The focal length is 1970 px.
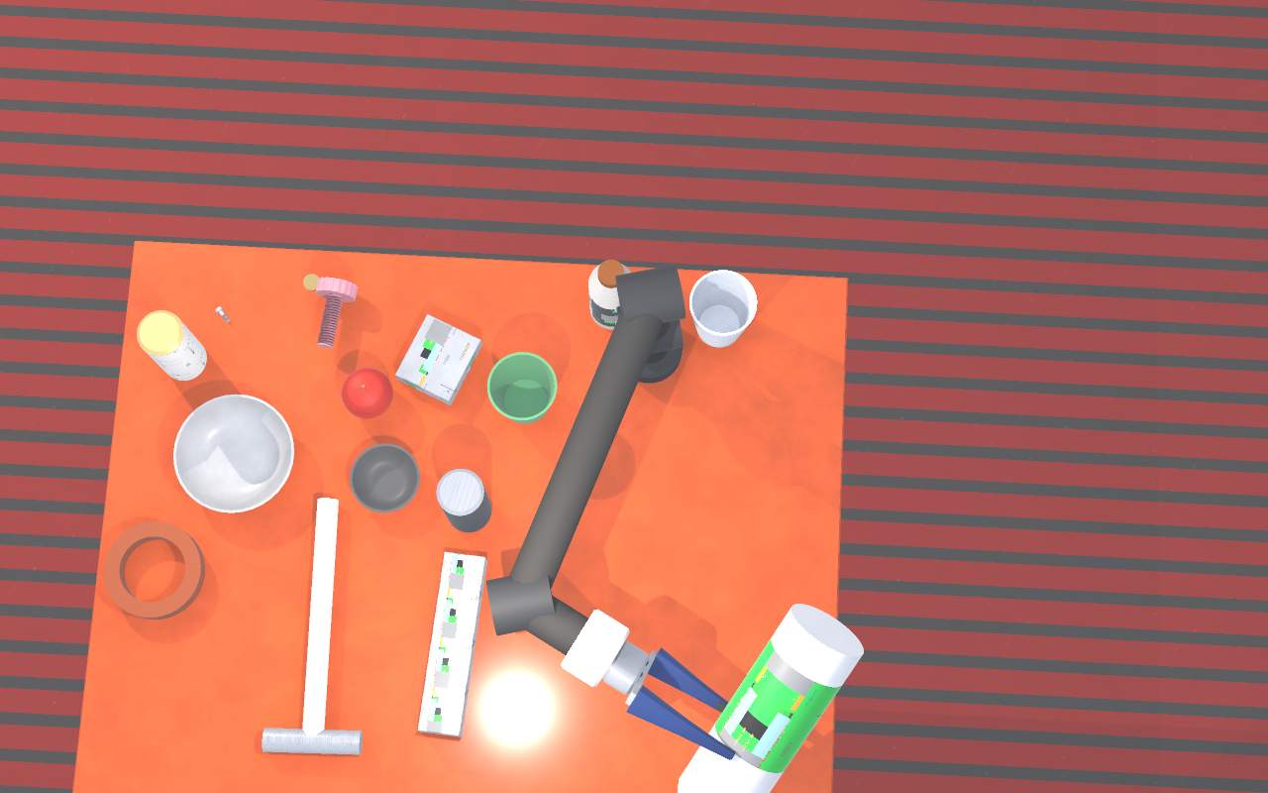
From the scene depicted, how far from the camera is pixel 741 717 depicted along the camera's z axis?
2.041 meters

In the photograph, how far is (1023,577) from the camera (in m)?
3.022

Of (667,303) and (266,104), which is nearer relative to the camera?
(667,303)

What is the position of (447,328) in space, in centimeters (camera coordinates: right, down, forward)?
(-22.1, -8.0, 232.7)

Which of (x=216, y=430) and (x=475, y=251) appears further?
(x=475, y=251)

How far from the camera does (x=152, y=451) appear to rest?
2.321 meters

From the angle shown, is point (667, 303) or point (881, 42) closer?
point (667, 303)

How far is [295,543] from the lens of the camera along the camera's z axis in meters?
2.298

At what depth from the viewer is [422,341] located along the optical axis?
2.323 metres

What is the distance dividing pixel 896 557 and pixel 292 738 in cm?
113.6

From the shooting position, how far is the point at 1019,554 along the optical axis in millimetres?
3029

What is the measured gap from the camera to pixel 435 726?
2.217m

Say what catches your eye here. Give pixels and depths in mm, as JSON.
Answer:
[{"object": "box", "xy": [453, 644], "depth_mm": 2237}]

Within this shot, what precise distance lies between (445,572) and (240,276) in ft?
1.465

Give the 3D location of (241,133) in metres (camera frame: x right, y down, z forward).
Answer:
(-0.634, -0.424, 3.173)

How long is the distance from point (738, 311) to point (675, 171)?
0.860 metres

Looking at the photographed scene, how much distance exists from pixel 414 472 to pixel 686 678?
0.418 meters

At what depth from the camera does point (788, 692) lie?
79.31 inches
